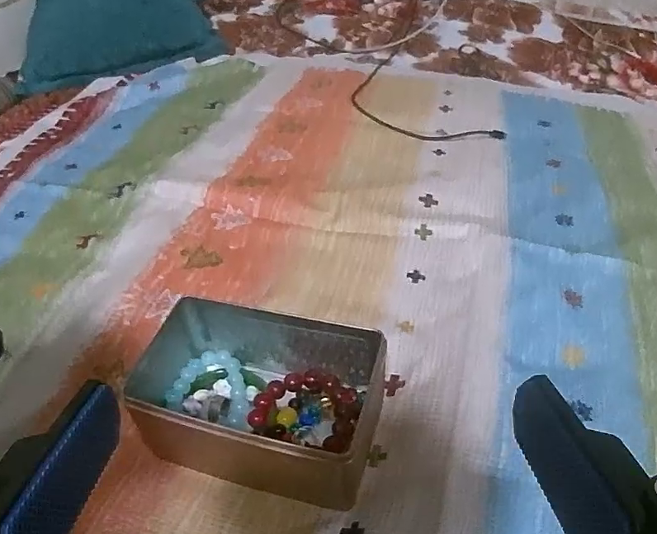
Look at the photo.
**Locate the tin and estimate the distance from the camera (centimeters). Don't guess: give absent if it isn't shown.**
(244, 456), 26.4 centimetres

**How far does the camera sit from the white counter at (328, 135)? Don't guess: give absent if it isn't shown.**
absent

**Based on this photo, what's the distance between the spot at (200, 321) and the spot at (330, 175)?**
26.6 centimetres

